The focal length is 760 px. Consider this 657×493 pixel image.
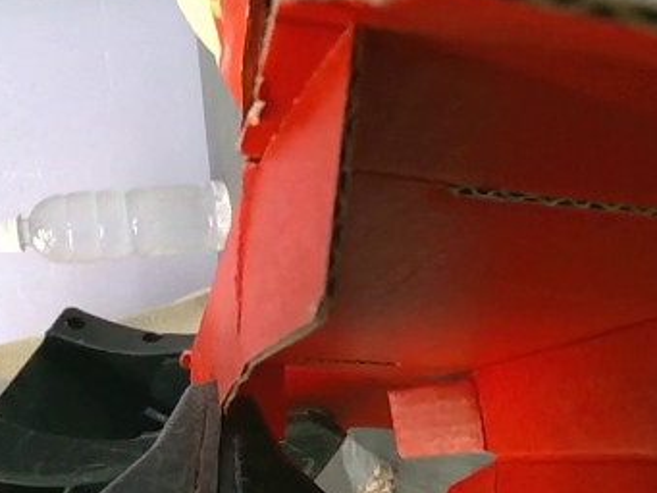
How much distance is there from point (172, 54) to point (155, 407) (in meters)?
0.68

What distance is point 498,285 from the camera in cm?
12.4

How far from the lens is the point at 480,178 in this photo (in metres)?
0.09

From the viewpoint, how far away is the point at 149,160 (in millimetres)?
866

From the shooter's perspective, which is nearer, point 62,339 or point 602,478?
point 602,478

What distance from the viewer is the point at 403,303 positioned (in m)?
0.13

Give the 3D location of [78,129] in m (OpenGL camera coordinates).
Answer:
(-0.287, 0.134, -0.849)

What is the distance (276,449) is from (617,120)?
0.06 m

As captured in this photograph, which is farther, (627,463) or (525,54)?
(627,463)

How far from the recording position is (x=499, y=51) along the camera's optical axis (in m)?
0.07

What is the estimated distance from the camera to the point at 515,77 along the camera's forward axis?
0.227 ft

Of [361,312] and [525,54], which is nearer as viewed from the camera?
[525,54]

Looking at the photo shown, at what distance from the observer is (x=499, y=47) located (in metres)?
0.07

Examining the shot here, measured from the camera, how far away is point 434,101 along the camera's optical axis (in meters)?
0.07

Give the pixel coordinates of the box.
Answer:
(542, 237)

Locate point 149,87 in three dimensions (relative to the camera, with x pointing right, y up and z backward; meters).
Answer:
(-0.209, 0.184, -0.875)

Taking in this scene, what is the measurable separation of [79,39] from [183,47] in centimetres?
12.0
